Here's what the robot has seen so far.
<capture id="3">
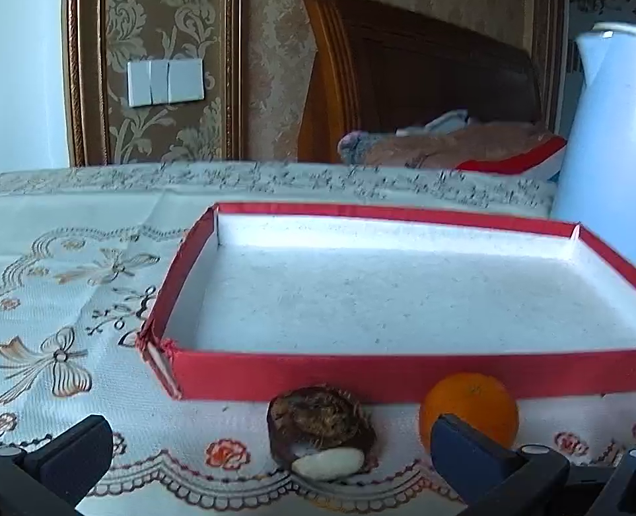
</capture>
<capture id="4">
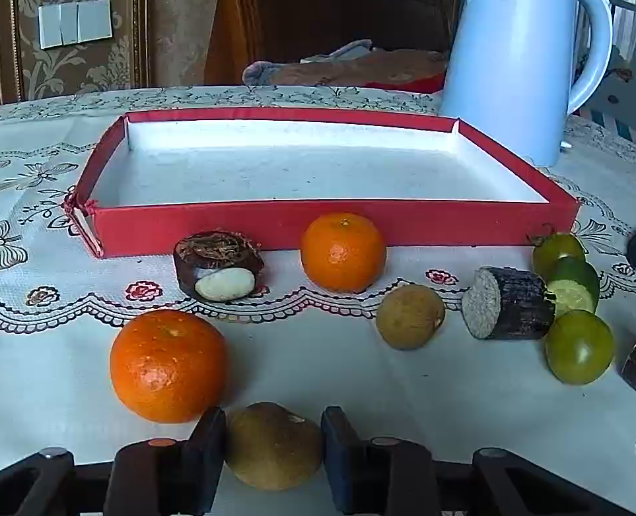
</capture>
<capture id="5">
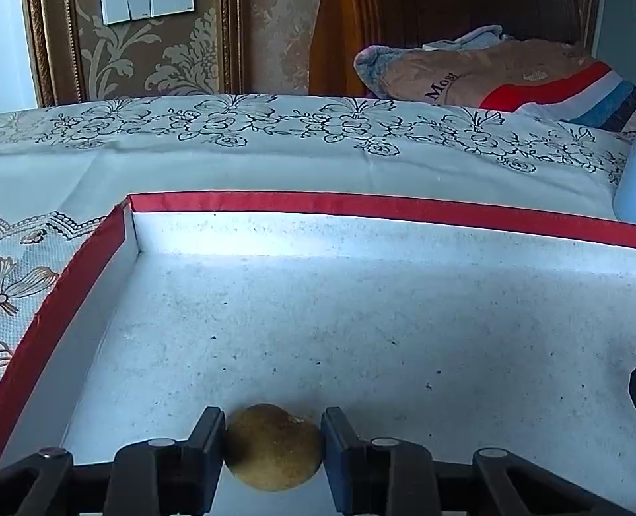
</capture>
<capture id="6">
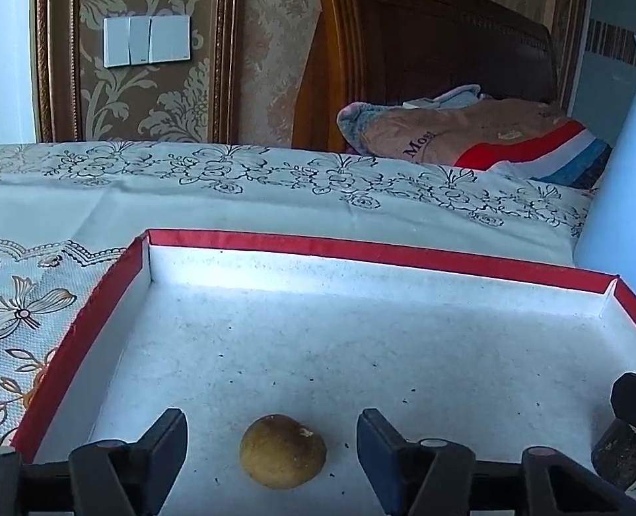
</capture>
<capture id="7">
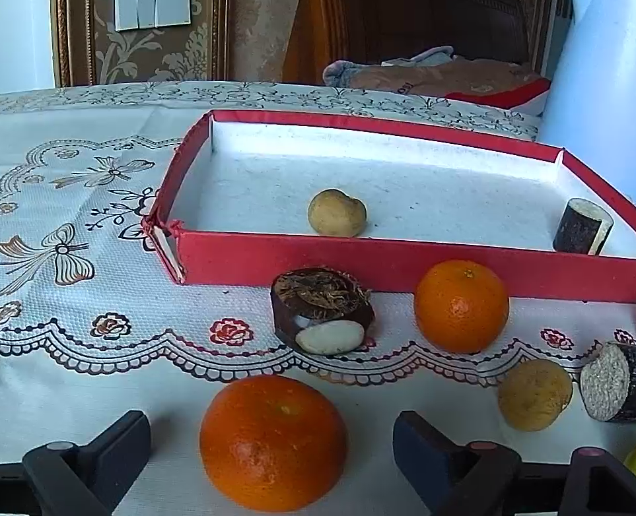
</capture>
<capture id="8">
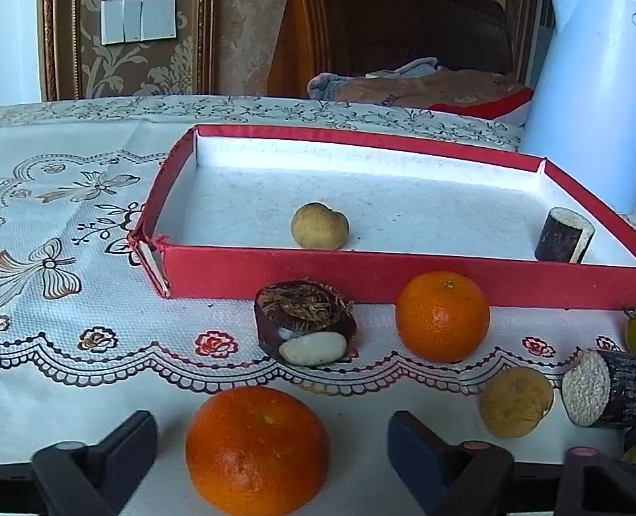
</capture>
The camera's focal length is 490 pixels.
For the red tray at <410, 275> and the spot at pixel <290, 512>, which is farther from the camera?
The red tray at <410, 275>

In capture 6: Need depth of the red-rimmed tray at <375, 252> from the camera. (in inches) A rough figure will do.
11 in

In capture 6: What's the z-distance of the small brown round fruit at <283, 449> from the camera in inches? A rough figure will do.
7 in

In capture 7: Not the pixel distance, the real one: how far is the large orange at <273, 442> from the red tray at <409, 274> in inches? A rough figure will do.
5 in

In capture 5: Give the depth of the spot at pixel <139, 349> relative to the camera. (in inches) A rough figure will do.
8 in

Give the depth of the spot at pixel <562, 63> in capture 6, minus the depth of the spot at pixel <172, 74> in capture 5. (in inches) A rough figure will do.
69 in

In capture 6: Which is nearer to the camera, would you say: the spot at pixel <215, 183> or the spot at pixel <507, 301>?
The spot at pixel <507, 301>

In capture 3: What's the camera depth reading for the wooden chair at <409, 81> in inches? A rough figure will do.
57 in

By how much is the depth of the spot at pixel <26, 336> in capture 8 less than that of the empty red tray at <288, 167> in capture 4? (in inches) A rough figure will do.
8 in

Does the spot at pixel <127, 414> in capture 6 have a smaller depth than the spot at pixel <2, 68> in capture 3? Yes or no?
Yes

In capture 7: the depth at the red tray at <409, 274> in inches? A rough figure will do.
9 in

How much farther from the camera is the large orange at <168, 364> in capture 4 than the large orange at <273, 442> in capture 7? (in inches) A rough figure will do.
1 in

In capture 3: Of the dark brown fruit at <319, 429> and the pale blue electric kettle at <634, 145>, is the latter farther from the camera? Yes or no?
Yes

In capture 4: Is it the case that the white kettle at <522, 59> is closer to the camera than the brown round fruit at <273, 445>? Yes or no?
No

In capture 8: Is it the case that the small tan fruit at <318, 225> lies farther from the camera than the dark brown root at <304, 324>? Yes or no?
Yes

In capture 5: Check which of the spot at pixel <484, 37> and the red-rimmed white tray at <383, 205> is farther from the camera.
The spot at pixel <484, 37>

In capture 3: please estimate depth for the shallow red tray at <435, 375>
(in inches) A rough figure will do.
8 in

